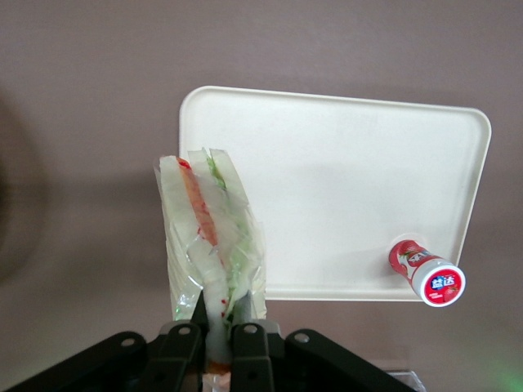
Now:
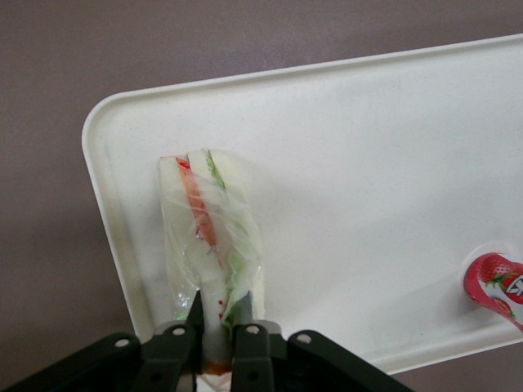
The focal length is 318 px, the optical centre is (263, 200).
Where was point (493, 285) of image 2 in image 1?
[403, 256]
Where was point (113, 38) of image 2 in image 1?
[213, 52]
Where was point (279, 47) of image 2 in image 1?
[308, 80]
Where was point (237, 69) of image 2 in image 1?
[280, 87]
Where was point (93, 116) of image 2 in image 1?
[189, 95]
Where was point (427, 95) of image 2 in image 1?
[392, 130]
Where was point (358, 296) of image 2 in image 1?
[320, 245]
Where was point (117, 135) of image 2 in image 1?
[200, 109]
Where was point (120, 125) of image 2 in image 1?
[203, 104]
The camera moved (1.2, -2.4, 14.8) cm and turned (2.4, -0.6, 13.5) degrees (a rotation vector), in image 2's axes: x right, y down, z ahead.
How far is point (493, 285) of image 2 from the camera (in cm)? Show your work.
In image 1: (403, 256)
Lens distortion: small
Corrected for the turn = (403, 256) rotated by (-2.4, 0.6, -13.5) degrees = (419, 235)
Disparity in x = 419 - 493 = -74 px
Pixels from centre = 419 - 263 = 156 px
Depth = (focal length * move right - pixels from centre * move ahead) / disparity = (318 * 1.2 - 156 * 14.8) / (-74) = (381.6 - 2308.8) / (-74) = -1927.2 / (-74) = 26.0 cm
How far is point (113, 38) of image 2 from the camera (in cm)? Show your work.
In image 1: (213, 52)
Lens distortion: small
Corrected for the turn = (213, 52) rotated by (-2.4, 0.6, -13.5) degrees = (186, 83)
Disparity in x = 186 - 113 = 73 px
Pixels from centre = 186 - 263 = -77 px
Depth = (focal length * move right - pixels from centre * move ahead) / disparity = (318 * 1.2 - (-77) * 14.8) / 73 = (381.6 - (-1139.6)) / 73 = 1521.2 / 73 = 20.8 cm
